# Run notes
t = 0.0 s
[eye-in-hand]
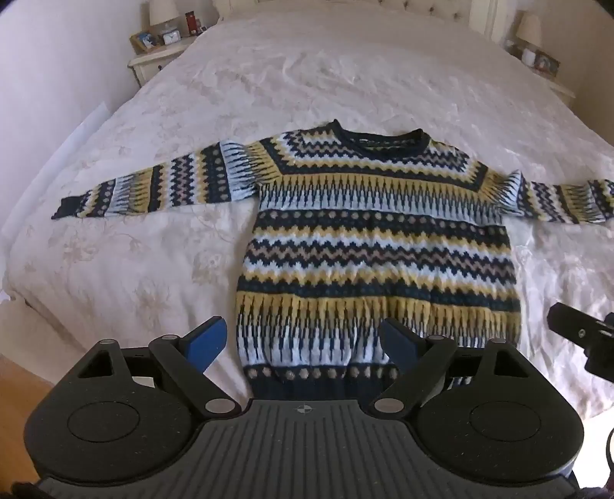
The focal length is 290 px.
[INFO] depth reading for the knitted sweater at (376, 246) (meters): 0.366
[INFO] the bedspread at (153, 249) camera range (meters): 0.372
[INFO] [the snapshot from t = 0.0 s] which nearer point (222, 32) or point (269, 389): point (269, 389)
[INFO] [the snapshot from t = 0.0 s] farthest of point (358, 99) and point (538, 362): point (358, 99)
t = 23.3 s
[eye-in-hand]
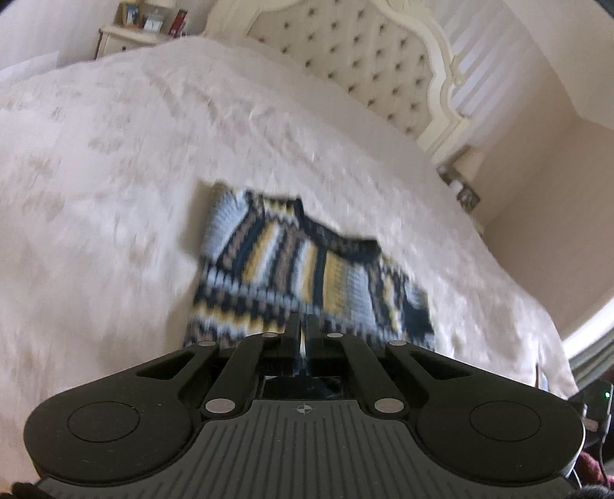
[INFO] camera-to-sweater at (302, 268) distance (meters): 0.403
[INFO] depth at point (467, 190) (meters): 1.786
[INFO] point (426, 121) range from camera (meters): 1.567
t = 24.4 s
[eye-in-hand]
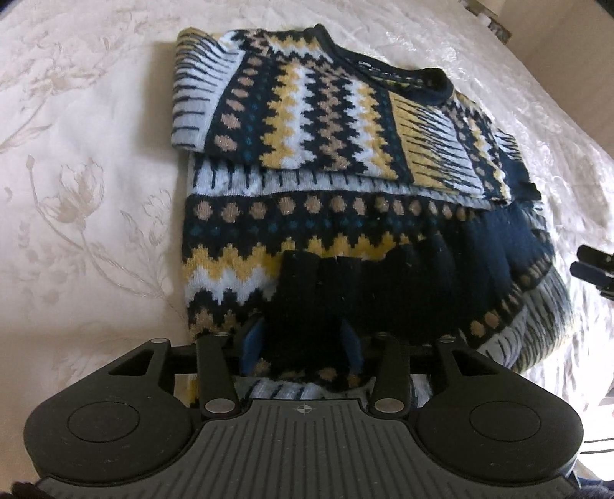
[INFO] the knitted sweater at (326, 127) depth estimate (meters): 0.193
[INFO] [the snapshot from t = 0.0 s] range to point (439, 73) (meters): 0.666
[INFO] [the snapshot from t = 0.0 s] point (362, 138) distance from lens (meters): 0.492
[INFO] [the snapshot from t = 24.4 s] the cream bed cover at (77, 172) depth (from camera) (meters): 0.134
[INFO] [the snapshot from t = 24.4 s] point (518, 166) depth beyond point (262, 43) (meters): 0.067
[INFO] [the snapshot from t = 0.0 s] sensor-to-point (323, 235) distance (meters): 0.378
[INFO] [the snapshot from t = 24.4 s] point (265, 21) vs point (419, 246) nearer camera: point (419, 246)
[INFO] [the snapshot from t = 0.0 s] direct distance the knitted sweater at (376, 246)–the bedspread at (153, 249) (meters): 0.312
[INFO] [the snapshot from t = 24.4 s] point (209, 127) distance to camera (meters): 0.155
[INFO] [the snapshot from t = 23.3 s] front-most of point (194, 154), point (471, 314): point (194, 154)
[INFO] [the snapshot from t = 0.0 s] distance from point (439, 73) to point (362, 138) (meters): 0.486
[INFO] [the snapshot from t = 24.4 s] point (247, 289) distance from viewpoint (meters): 0.144
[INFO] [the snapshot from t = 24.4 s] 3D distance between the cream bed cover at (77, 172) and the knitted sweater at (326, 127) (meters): 0.178
